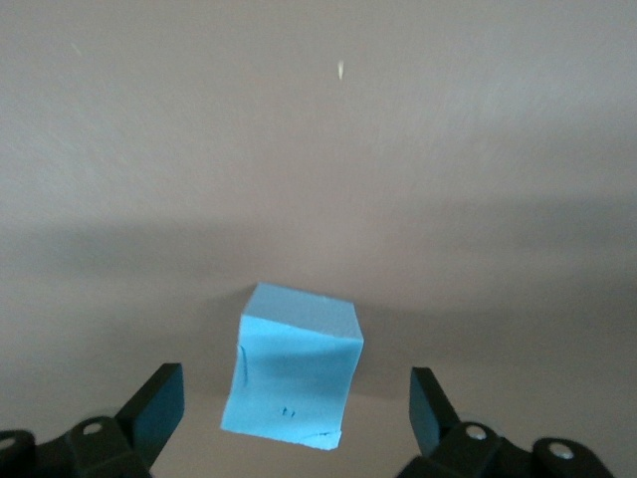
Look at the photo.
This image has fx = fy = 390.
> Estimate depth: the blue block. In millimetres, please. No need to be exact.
176 millimetres.
